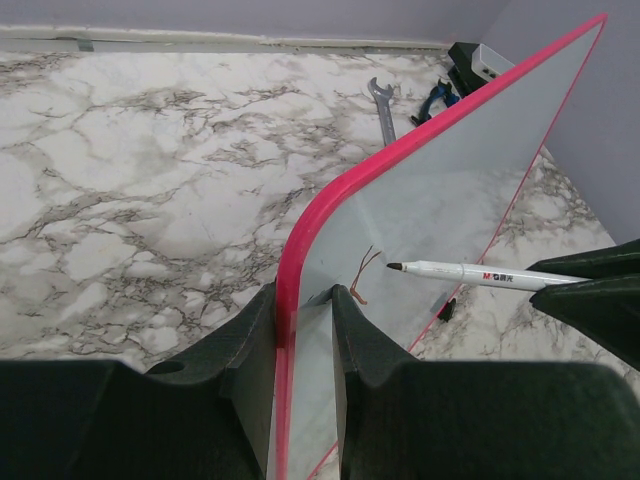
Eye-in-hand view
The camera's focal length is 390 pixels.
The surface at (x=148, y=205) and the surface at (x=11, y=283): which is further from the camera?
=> surface at (x=148, y=205)
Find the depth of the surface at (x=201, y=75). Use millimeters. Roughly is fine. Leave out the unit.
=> 501
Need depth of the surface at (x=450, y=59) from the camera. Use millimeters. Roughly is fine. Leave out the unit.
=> 805
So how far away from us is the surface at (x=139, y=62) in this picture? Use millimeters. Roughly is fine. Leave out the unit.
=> 470
